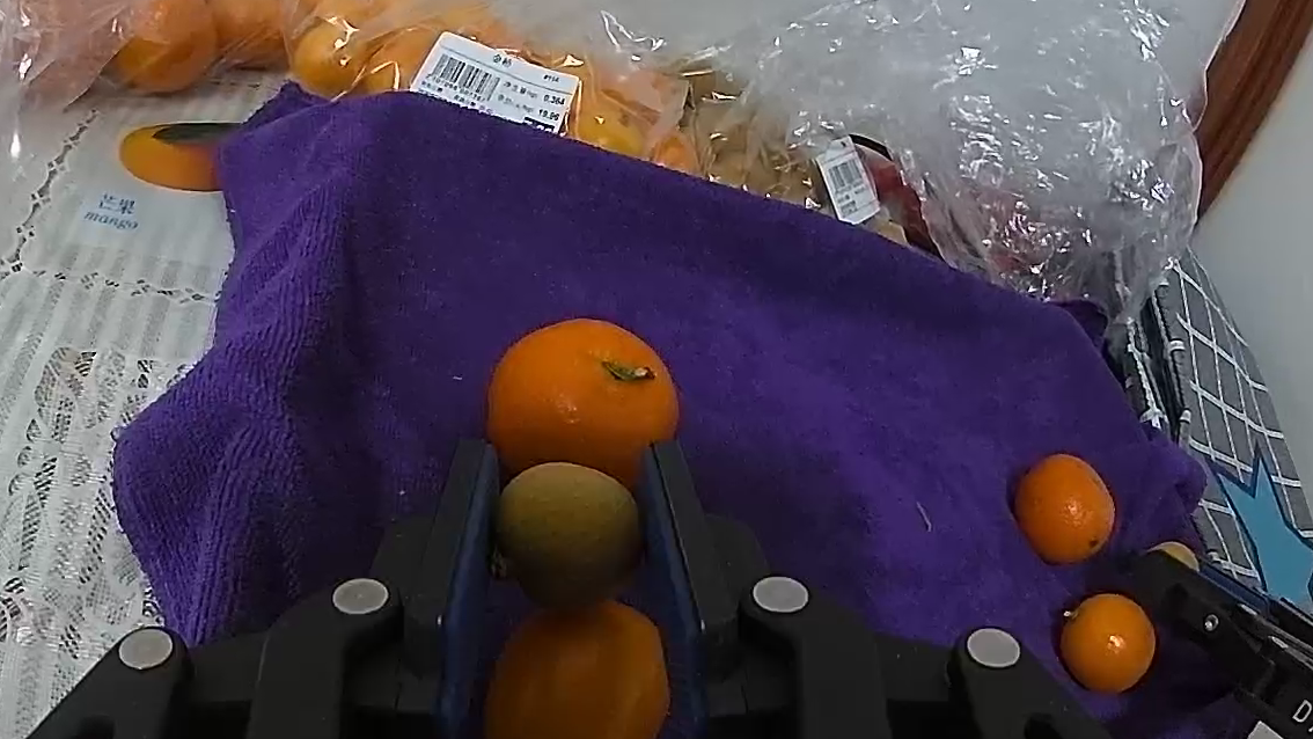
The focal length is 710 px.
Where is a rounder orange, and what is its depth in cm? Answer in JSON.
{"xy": [580, 393], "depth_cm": 14.5}
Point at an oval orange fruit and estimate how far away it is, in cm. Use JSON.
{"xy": [1063, 502], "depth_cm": 19.1}
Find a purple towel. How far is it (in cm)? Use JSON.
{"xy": [870, 397], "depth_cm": 23.3}
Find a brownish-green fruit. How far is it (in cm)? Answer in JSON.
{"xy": [567, 528], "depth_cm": 10.4}
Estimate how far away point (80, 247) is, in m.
0.163
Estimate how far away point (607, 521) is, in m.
0.106
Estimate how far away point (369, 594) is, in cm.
7.8
